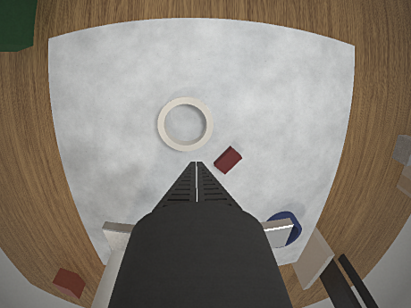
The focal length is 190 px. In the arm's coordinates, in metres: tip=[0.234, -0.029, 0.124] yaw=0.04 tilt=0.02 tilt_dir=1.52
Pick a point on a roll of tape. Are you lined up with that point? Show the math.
Roll of tape: pixel (181, 143)
Going straight down, the gripper lands at: (195, 113)
Offset right in the picture ~ -0.028 m
Offset up in the picture ~ -0.053 m
Picture right, in the arm's axes = (cos(yaw), sin(yaw)) = (cos(0.04), sin(0.04)) = (0.999, 0.040)
Picture up, in the arm's axes = (-sin(yaw), cos(yaw)) = (-0.040, 0.999)
Move = offset right * picture right + offset up * picture up = -0.028 * (0.999, 0.040) + (-0.053) * (-0.040, 0.999) = (-0.026, -0.054) m
Target = tip + move = (0.234, -0.029) + (-0.026, -0.054) = (0.208, -0.083) m
Distance to move = sqrt((-0.026)**2 + (-0.054)**2) = 0.060 m
Lined up (within 0.02 m)? 0.060 >= 0.02, so no
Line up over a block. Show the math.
Block: pixel (227, 160)
Going straight down, the gripper lands at: (195, 113)
Offset right in the picture ~ 0.061 m
Offset up in the picture ~ -0.088 m
Picture right, in the arm's axes = (cos(yaw), sin(yaw)) = (cos(0.04), sin(0.04)) = (0.999, 0.040)
Picture up, in the arm's axes = (-sin(yaw), cos(yaw)) = (-0.040, 0.999)
Move = offset right * picture right + offset up * picture up = 0.061 * (0.999, 0.040) + (-0.088) * (-0.040, 0.999) = (0.064, -0.085) m
Target = tip + move = (0.234, -0.029) + (0.064, -0.085) = (0.298, -0.114) m
Distance to move = sqrt(0.064**2 + (-0.085)**2) = 0.106 m
Already lined up (within 0.02 m)? 0.106 >= 0.02, so no
